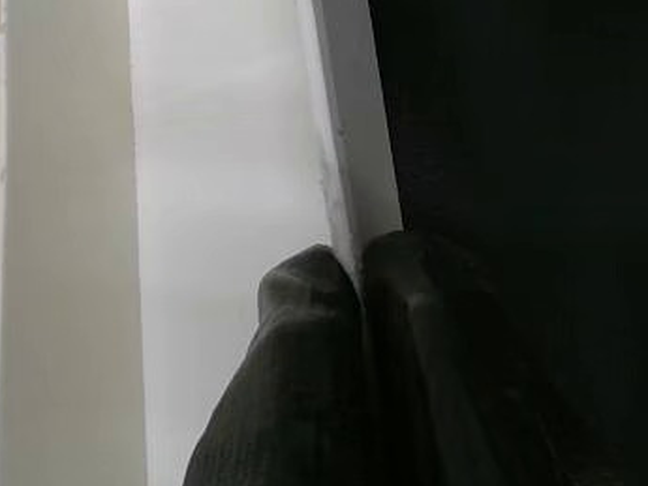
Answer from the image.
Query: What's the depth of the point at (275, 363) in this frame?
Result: ~6.9 centimeters.
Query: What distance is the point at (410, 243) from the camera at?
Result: ~8.7 centimeters.
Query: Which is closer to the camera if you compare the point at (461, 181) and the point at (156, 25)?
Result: The point at (461, 181).
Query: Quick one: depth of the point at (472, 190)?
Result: ~11.7 centimeters.
